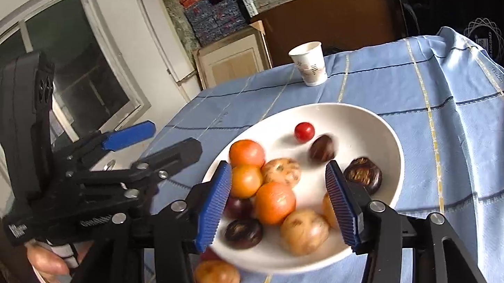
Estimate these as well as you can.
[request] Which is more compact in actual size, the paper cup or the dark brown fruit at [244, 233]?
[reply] the dark brown fruit
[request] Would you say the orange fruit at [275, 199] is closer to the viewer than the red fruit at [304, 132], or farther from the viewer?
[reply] closer
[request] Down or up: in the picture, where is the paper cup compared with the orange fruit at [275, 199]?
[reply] up
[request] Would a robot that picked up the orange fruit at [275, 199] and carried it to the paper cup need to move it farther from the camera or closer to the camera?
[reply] farther
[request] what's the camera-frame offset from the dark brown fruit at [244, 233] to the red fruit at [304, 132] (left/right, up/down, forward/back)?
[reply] 7.0 cm right, 9.3 cm up and 11.3 cm forward
